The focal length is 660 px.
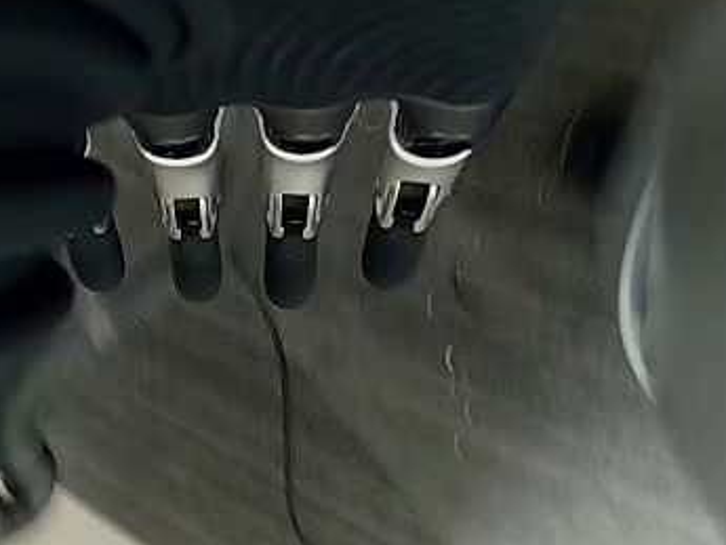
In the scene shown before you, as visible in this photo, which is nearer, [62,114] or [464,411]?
[62,114]

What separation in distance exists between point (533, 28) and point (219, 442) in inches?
31.82

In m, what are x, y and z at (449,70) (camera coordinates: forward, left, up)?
(0.093, -0.010, 0.025)

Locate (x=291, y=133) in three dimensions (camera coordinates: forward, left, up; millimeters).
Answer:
(149, 16, 29)

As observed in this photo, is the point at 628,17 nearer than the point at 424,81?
No

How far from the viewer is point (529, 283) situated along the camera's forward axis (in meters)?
0.706

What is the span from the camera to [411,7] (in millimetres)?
79

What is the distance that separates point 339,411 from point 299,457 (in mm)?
88

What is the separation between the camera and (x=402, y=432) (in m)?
0.774

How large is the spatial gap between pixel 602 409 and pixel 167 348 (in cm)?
50.2

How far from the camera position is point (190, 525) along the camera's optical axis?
0.875 meters

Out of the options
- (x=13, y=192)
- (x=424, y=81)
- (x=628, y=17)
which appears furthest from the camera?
(x=628, y=17)

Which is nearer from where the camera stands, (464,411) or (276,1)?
(276,1)

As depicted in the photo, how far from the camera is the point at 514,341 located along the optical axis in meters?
0.722

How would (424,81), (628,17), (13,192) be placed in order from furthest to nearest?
(628,17) → (424,81) → (13,192)

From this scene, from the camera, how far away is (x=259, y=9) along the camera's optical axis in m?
0.070

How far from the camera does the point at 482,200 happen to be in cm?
69.1

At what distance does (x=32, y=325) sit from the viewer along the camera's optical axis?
0.205 feet

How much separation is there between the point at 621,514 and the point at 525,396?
0.508 ft

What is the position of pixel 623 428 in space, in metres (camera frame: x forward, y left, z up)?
(0.702, -0.250, -0.156)

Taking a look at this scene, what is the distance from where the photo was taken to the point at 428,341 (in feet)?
2.443

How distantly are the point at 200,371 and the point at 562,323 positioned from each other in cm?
41.9

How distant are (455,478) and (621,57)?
437 mm
